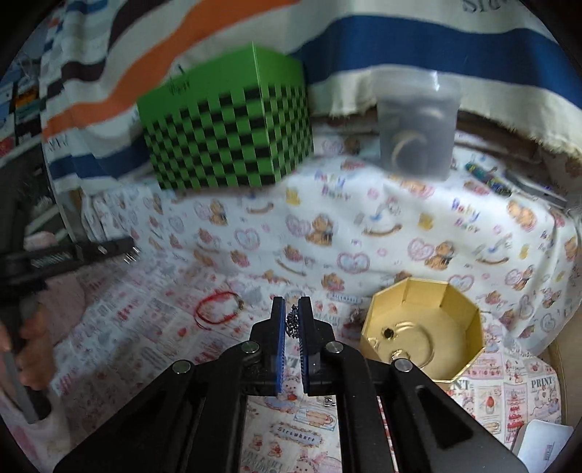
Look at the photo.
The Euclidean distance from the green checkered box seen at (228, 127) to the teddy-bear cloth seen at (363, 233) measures 16.1 centimeters.
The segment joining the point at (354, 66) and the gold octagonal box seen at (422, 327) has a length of 27.6 centimeters.
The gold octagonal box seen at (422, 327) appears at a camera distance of 19.9 centimeters.
